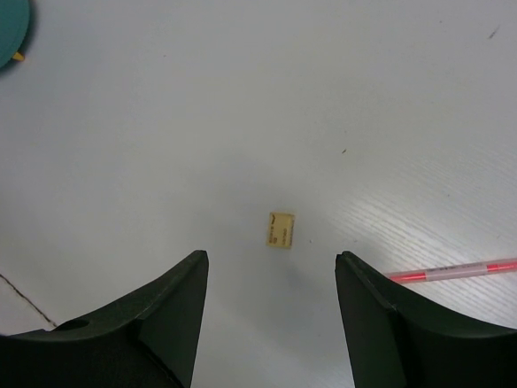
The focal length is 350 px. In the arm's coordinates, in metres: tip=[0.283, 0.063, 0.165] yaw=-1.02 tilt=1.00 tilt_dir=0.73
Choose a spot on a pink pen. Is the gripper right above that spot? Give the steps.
Pink pen: pixel (505, 266)
Going straight down, the gripper lands at: (324, 255)
Gap right in the image ≈ 0.148 m
Gap up in the image ≈ -0.009 m
Image right, in the arm's axes = (cos(yaw), sin(yaw)) = (cos(-1.02), sin(-1.02)) = (0.523, -0.852)
Image up, in the arm's axes = (-sin(yaw), cos(yaw)) = (0.852, 0.523)
Move = gap right · image right + gap up · image up = 0.148 · (0.523, -0.852) + (-0.009) · (0.852, 0.523) = (0.070, -0.131) m
Target = tip + move = (0.283, 0.063) + (0.070, -0.131) = (0.353, -0.068) m
Length of the move = √(0.070² + (-0.131)²) = 0.149 m
Lined up (within 0.02 m)? 0.149 ≥ 0.02, so no
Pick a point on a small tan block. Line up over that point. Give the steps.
Small tan block: pixel (280, 233)
Going straight down, the gripper lands at: (324, 255)
Gap right in the image ≈ -0.039 m
Gap up in the image ≈ 0.020 m
Image right, in the arm's axes = (cos(yaw), sin(yaw)) = (cos(-1.02), sin(-1.02)) = (0.523, -0.852)
Image up, in the arm's axes = (-sin(yaw), cos(yaw)) = (0.852, 0.523)
Move = gap right · image right + gap up · image up = -0.039 · (0.523, -0.852) + 0.020 · (0.852, 0.523) = (-0.003, 0.044) m
Target = tip + move = (0.283, 0.063) + (-0.003, 0.044) = (0.280, 0.107) m
Length of the move = √((-0.003)² + 0.044²) = 0.044 m
Lined up before moving (within 0.02 m)? 0.044 ≥ 0.02, so no
